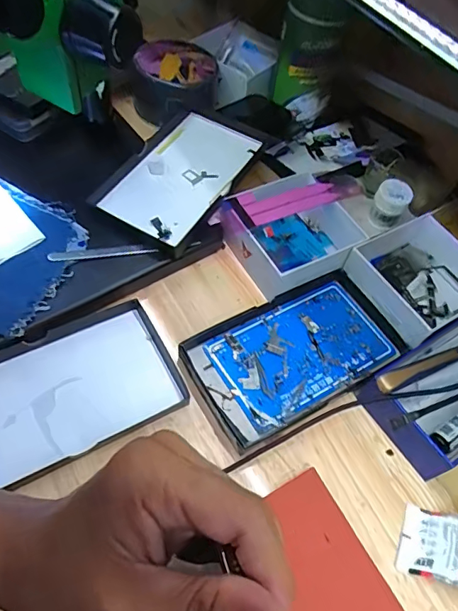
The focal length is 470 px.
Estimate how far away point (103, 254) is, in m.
0.41
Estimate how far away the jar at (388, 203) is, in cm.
48.8
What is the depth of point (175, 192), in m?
0.45
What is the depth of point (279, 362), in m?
0.39
